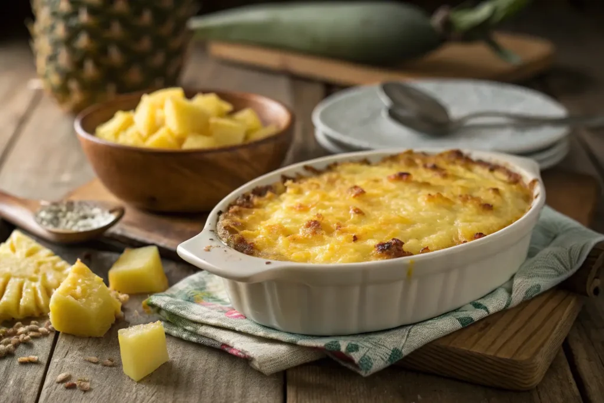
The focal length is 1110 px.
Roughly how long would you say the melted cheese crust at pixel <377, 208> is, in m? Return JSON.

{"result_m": 0.22}

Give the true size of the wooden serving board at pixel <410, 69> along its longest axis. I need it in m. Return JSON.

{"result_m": 0.42}

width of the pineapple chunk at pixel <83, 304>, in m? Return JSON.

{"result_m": 0.04}

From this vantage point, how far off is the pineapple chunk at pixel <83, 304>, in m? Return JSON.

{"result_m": 0.75}

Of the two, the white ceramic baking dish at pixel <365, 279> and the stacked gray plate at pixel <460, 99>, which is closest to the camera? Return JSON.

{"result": "white ceramic baking dish"}

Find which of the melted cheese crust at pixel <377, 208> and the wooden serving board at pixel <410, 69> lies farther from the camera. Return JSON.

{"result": "wooden serving board"}

